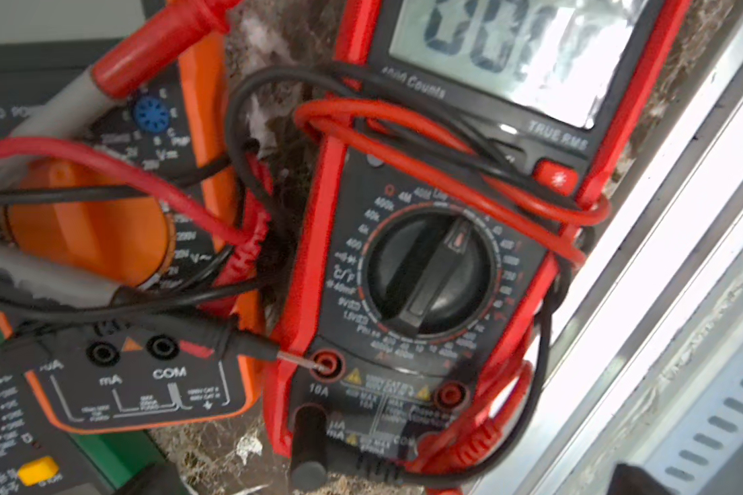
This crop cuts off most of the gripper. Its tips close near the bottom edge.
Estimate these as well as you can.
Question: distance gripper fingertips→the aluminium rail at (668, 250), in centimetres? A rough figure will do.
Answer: 16 cm.

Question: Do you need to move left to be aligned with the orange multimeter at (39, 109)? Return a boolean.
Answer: True

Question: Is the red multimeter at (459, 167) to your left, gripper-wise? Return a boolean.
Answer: False

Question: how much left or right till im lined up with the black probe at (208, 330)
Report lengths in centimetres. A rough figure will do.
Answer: It comes to 5 cm left.

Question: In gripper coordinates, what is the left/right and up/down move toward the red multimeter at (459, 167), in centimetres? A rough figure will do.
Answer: Move 2 cm right and 5 cm up.

